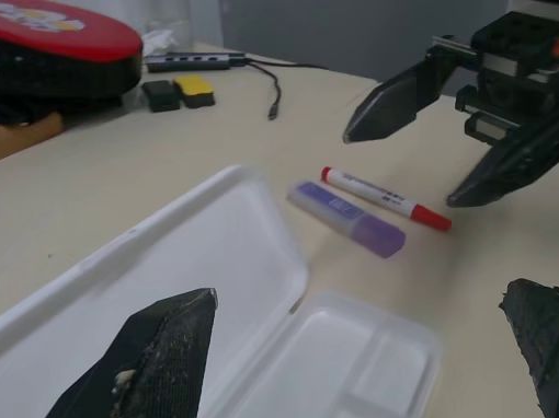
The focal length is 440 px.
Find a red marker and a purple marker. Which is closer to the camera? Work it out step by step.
Red marker: at (386, 197), depth ≈ 36.7 cm
Purple marker: at (344, 220), depth ≈ 33.1 cm
Depths: 33.1 < 36.7
Closer: purple marker
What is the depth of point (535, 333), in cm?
9.0
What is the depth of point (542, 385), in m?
0.09
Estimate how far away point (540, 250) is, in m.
0.33
